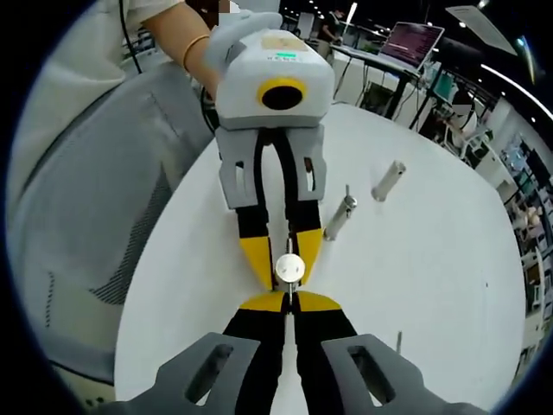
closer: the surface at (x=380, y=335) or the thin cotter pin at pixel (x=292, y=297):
the thin cotter pin at pixel (x=292, y=297)
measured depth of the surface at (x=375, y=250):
198 mm
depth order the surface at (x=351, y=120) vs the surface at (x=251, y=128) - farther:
the surface at (x=351, y=120)
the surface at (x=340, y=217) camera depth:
163 mm
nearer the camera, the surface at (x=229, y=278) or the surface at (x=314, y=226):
the surface at (x=314, y=226)
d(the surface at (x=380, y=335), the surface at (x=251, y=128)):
230 mm
